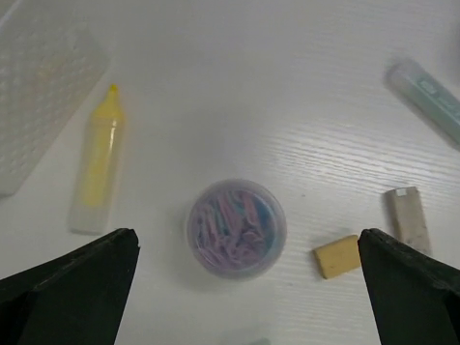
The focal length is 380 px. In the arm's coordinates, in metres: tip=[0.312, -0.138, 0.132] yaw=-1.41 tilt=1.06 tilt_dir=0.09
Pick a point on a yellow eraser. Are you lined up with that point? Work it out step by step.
Yellow eraser: at (337, 257)
Spot straight below the gripper: (237, 244)
Gap right in the picture ~ 0.072 m
Gap up in the picture ~ -0.009 m
Picture right, in the arm's axes = (cos(yaw), sin(yaw)) = (cos(-1.41), sin(-1.41)) = (0.160, -0.987)
Picture up, in the arm's axes = (-sin(yaw), cos(yaw)) = (0.987, 0.160)
Move = gap right * picture right + gap up * picture up = 0.072 * (0.160, -0.987) + (-0.009) * (0.987, 0.160) = (0.003, -0.073) m
New position = tip + move = (0.312, -0.138) + (0.003, -0.073) = (0.315, -0.211) m
Distance to move = sqrt(0.003**2 + (-0.073)**2) = 0.073 m
Lined up (within 0.02 m)? 0.073 >= 0.02, so no
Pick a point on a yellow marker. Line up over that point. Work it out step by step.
Yellow marker: at (107, 121)
Spot straight below the gripper: (237, 244)
Gap right in the picture ~ -0.088 m
Gap up in the picture ~ 0.084 m
Picture right, in the arm's axes = (cos(yaw), sin(yaw)) = (cos(-1.41), sin(-1.41)) = (0.160, -0.987)
Picture up, in the arm's axes = (-sin(yaw), cos(yaw)) = (0.987, 0.160)
Move = gap right * picture right + gap up * picture up = -0.088 * (0.160, -0.987) + 0.084 * (0.987, 0.160) = (0.069, 0.100) m
New position = tip + move = (0.312, -0.138) + (0.069, 0.100) = (0.381, -0.038) m
Distance to move = sqrt(0.069**2 + 0.100**2) = 0.121 m
Already lined up (within 0.02 m)? 0.121 >= 0.02, so no
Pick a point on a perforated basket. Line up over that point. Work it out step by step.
Perforated basket: at (25, 59)
Spot straight below the gripper: (237, 244)
Gap right in the picture ~ -0.111 m
Gap up in the picture ~ 0.093 m
Picture right, in the arm's axes = (cos(yaw), sin(yaw)) = (cos(-1.41), sin(-1.41)) = (0.160, -0.987)
Picture up, in the arm's axes = (-sin(yaw), cos(yaw)) = (0.987, 0.160)
Move = gap right * picture right + gap up * picture up = -0.111 * (0.160, -0.987) + 0.093 * (0.987, 0.160) = (0.074, 0.124) m
New position = tip + move = (0.312, -0.138) + (0.074, 0.124) = (0.386, -0.014) m
Distance to move = sqrt(0.074**2 + 0.124**2) = 0.144 m
Already lined up (within 0.02 m)? 0.144 >= 0.02, so no
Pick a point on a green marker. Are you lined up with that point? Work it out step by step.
Green marker: at (408, 77)
Spot straight below the gripper: (237, 244)
Gap right in the picture ~ 0.131 m
Gap up in the picture ~ 0.125 m
Picture right, in the arm's axes = (cos(yaw), sin(yaw)) = (cos(-1.41), sin(-1.41)) = (0.160, -0.987)
Picture up, in the arm's axes = (-sin(yaw), cos(yaw)) = (0.987, 0.160)
Move = gap right * picture right + gap up * picture up = 0.131 * (0.160, -0.987) + 0.125 * (0.987, 0.160) = (0.144, -0.109) m
New position = tip + move = (0.312, -0.138) + (0.144, -0.109) = (0.456, -0.247) m
Distance to move = sqrt(0.144**2 + (-0.109)**2) = 0.181 m
Lined up (within 0.02 m)? 0.181 >= 0.02, so no
